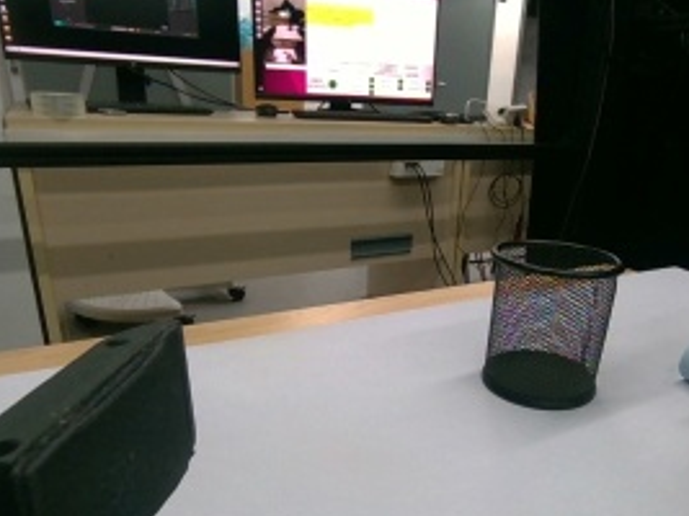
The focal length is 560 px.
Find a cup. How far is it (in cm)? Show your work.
Position in the image: (553, 274)
Endpoints: (492, 317), (604, 333)
Apparent span = √((604 − 492)² + (333 − 317)²) = 113 px
Actual span ≈ 7.5 cm
Distance from the camera = focal length × actual span / apparent span = 560 × 7.5 / 113 = 37.2 cm
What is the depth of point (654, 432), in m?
0.360
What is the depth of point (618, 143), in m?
1.534
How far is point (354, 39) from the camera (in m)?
1.783
